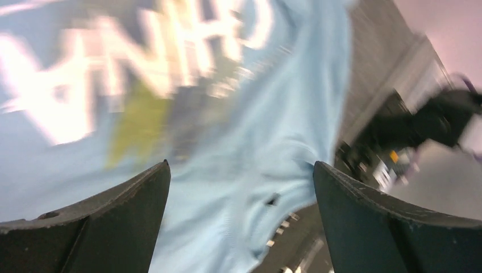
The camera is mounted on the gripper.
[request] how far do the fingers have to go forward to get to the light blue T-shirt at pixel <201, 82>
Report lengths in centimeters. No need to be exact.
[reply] 17 cm
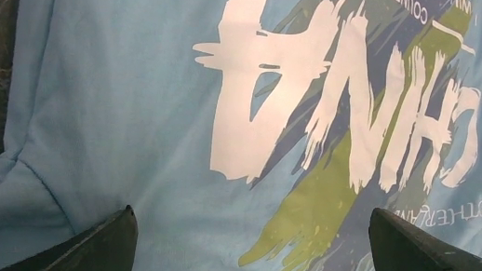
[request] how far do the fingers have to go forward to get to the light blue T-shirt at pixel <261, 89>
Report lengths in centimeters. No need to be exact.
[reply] 7 cm
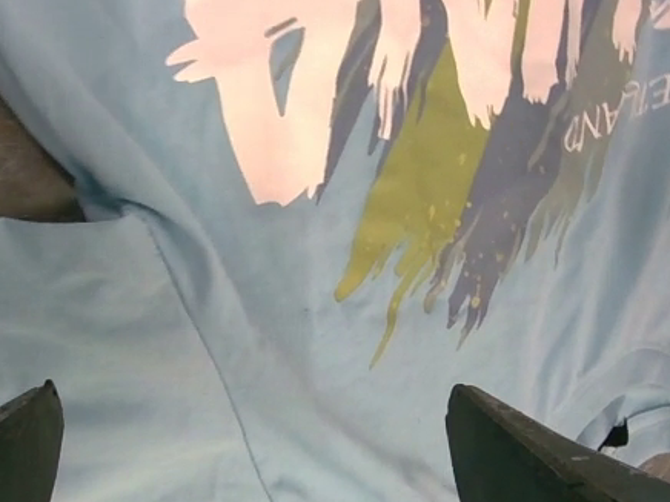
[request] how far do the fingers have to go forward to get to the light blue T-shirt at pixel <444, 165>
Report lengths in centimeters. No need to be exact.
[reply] 14 cm
